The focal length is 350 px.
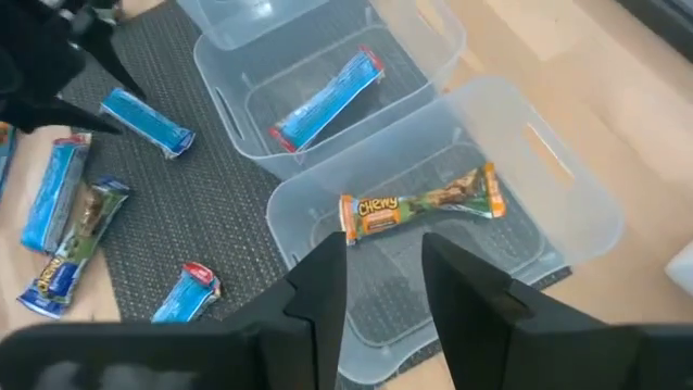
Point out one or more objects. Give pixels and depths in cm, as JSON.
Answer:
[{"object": "tan-gold bar", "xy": [421, 204], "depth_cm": 28.6}, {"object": "blue bar", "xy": [324, 98], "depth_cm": 32.0}]

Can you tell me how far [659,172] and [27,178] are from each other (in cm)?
60.7

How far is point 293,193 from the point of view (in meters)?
0.258

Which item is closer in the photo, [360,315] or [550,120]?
[360,315]

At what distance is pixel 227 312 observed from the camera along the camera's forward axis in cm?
30.1

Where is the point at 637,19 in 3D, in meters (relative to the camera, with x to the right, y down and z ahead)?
(0.282, -0.171, 0.343)

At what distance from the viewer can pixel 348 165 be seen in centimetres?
27.7

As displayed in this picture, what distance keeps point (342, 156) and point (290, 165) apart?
0.056 meters

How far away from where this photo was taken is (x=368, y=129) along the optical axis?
291 millimetres

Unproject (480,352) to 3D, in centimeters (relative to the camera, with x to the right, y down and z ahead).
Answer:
(2.7, 3.1, 7.0)

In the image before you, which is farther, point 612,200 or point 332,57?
point 332,57

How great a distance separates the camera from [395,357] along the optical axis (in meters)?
0.270

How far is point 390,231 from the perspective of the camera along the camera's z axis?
0.297 metres

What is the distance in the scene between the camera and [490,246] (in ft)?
0.954

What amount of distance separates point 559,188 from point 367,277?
0.178 meters

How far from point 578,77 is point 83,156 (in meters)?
0.498

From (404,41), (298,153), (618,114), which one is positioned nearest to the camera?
(298,153)

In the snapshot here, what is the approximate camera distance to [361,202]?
0.294 m
